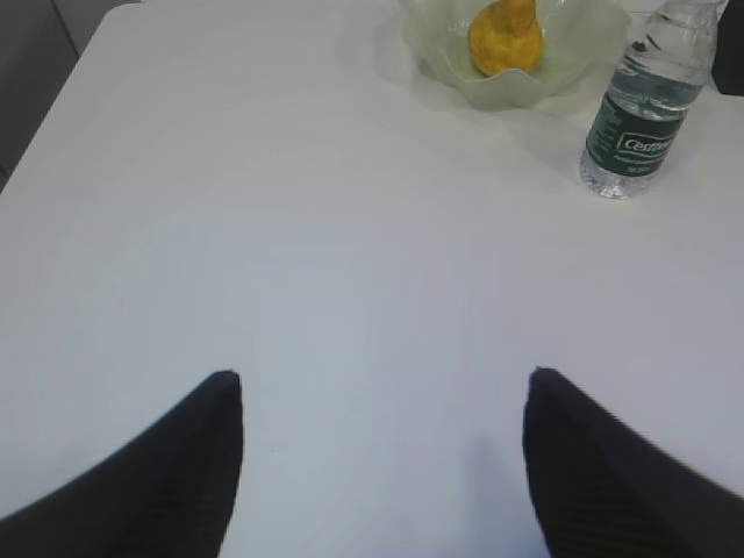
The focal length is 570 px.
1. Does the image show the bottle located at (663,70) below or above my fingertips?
above
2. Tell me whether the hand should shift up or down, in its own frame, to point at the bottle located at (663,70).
up
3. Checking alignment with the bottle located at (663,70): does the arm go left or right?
right
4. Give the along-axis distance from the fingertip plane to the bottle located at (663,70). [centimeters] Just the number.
29.7
